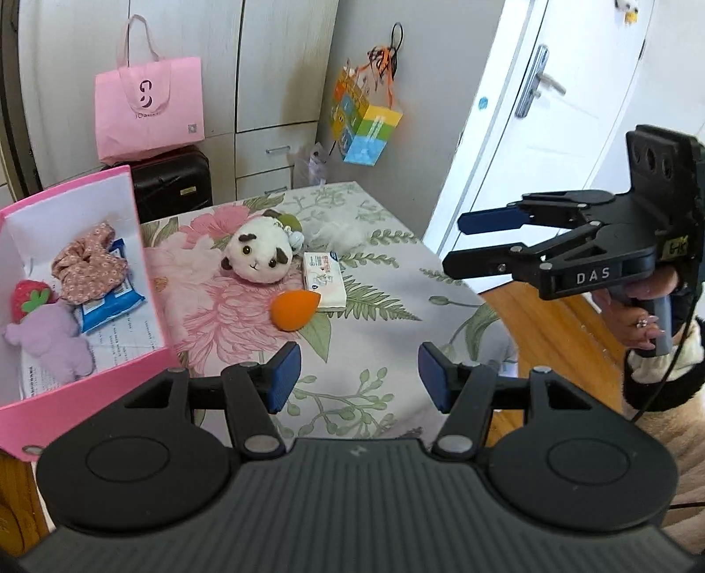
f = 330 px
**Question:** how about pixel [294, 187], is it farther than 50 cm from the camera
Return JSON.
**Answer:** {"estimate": true}

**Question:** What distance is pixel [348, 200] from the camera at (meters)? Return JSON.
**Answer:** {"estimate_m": 0.553}

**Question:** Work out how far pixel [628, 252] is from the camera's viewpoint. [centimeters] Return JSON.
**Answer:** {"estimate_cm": 12.7}

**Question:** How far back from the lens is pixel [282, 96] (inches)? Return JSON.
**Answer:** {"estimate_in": 40.6}

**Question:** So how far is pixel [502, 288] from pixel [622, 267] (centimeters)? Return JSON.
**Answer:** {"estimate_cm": 148.9}

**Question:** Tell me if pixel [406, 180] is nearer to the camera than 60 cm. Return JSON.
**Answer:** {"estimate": false}

